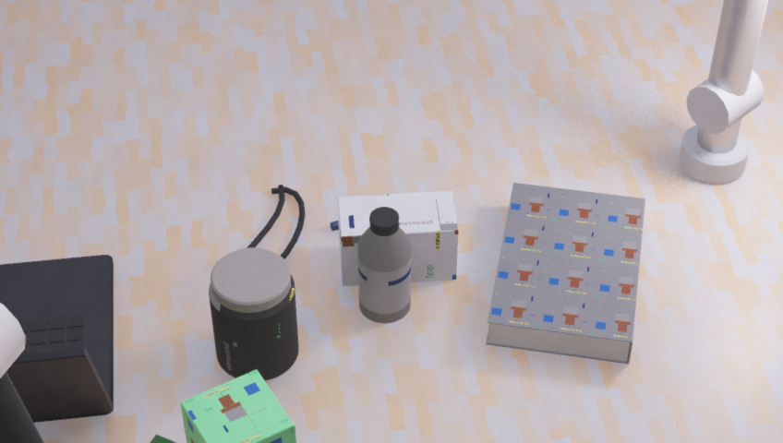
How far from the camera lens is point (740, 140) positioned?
5.684 ft

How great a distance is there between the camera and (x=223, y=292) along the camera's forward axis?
1442mm

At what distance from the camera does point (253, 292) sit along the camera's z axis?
1.442 metres

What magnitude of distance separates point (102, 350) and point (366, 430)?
28.9 cm

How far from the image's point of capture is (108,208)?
5.583ft

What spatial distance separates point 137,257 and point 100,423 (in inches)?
9.13

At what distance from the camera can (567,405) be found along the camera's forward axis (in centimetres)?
149.2

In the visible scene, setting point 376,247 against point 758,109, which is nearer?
point 376,247

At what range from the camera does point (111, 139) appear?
178.9 centimetres

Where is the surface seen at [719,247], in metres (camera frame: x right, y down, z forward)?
(0.366, 0.029, 1.654)

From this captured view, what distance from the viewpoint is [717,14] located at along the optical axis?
1.972 m

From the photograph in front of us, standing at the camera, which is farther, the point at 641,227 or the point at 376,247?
the point at 641,227

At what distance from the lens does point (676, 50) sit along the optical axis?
191.6 cm

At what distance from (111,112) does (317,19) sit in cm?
31.2

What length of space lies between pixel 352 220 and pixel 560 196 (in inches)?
9.81

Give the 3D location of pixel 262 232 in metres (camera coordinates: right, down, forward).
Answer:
(-0.144, 0.012, 1.663)

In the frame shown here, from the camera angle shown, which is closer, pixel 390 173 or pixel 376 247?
pixel 376 247
